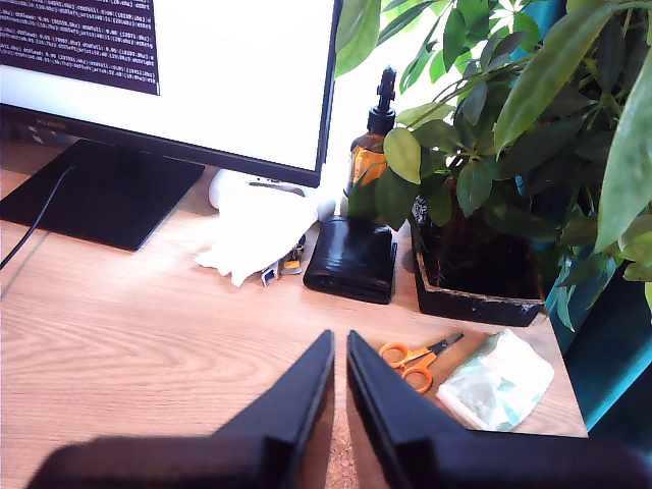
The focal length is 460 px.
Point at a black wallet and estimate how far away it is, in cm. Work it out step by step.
Location: (351, 262)
Edge pixels: (315, 250), (393, 267)
Size in pixels = √((393 − 315)² + (267 − 250)²) = 80 px
Physical size ≈ 8.8 cm
Distance from the camera = focal length × physical size ÷ size in pixels = 460 × 8.8 ÷ 80 = 50.6 cm
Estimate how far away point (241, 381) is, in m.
0.402
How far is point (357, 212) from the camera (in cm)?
54.4
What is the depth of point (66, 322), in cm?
43.1
